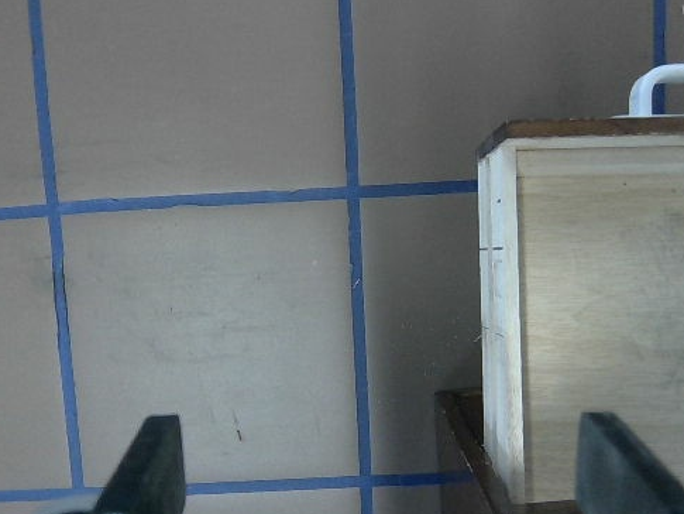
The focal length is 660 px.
1. Tell me how far into the scene the surface at (90,336) sits, measured from the camera. (Unit: centimetres) Number only.
53.3
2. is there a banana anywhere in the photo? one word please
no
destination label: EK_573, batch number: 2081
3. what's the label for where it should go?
EK_573
4. Find the depth of the drawer at (618,319). (Unit: centimetres) Number only.
40.8
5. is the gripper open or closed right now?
it's open
6. What is the depth value of the surface at (416,120), in centimetres? Number only.
51.8
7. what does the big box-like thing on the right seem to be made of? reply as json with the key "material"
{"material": "wood"}
